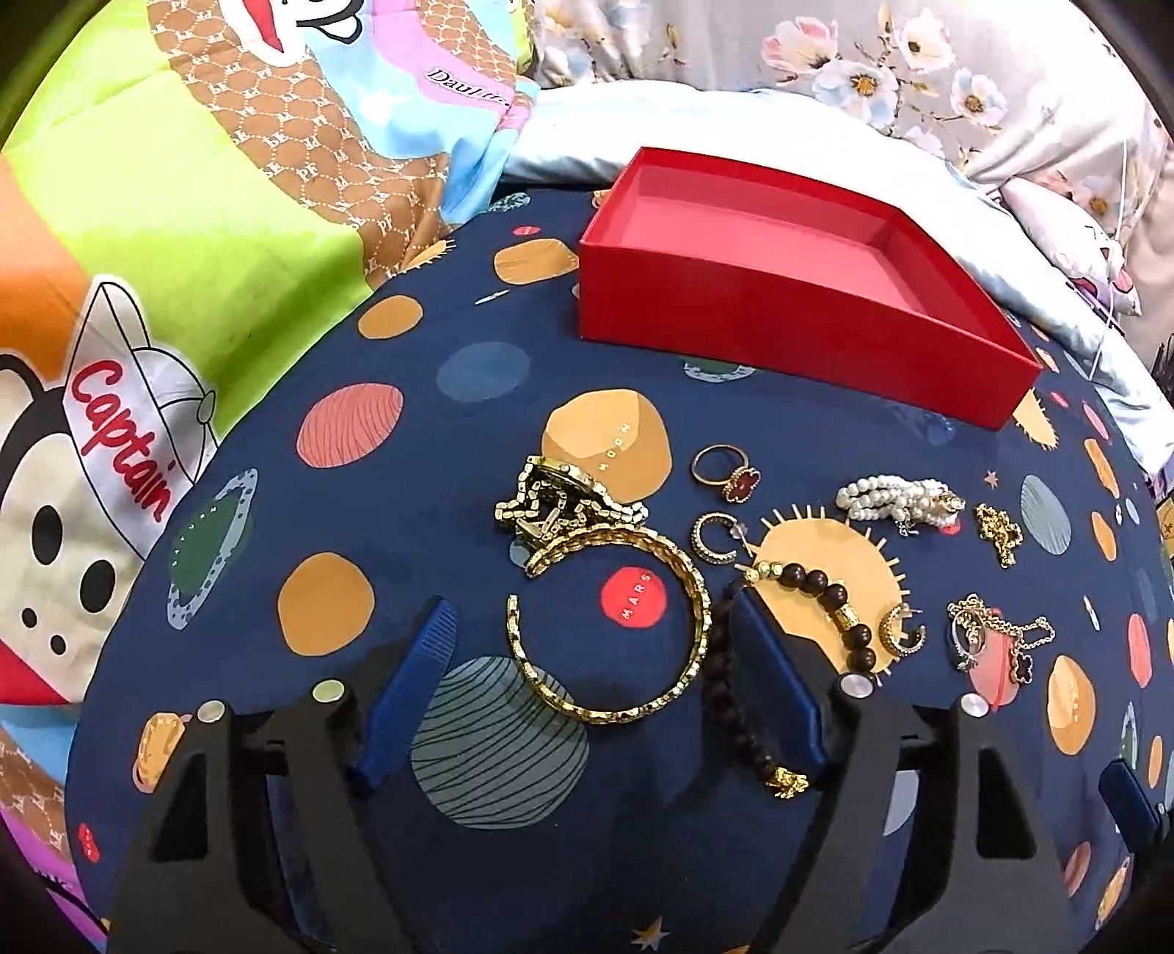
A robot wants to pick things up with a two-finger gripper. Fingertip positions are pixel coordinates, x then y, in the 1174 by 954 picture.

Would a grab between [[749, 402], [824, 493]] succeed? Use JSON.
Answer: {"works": false, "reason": "misses"}

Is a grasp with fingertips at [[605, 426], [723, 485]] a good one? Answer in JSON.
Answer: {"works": false, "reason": "finger_hits_object"}

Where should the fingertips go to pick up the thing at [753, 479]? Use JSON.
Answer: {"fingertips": [[718, 459], [760, 519]]}

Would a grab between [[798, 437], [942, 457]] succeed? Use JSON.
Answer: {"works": false, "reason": "misses"}

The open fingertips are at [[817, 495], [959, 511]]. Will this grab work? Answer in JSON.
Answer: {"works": true}

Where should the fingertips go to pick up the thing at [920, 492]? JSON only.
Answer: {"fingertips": [[889, 470], [911, 546]]}

